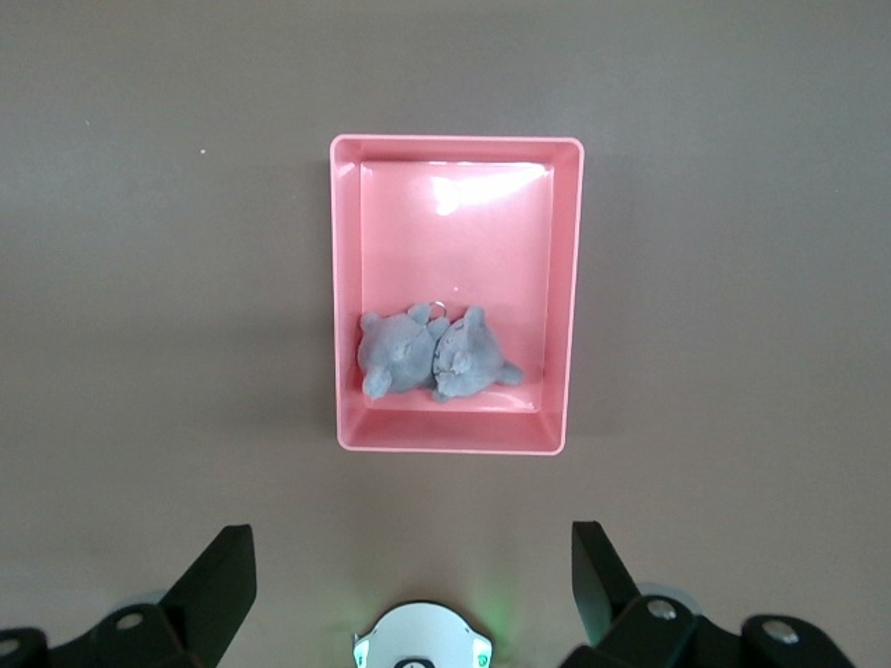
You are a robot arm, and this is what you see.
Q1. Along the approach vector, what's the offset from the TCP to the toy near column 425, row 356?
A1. About 17.1 inches.

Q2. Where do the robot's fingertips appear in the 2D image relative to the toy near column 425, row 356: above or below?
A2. Below.

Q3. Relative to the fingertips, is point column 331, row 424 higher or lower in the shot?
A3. Higher.

